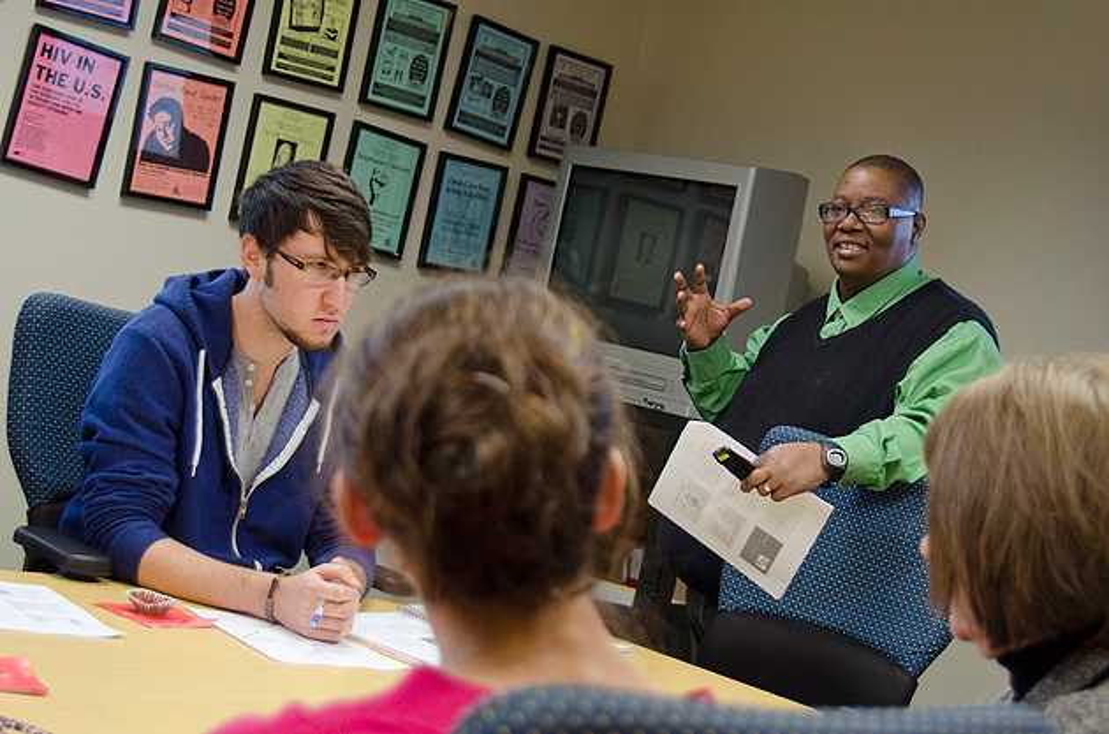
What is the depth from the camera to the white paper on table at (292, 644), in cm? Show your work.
Opposite edges: (198, 615), (403, 663)
Physical size across the line of sight ≈ 27.8 cm
Size in the image = sqrt((403 - 198)^2 + (663 - 615)^2) = 211 px
Focal length ≈ 1060 px
Distance = focal length * physical size / size in the image = 1060 * 27.8 / 211 = 139.7 cm
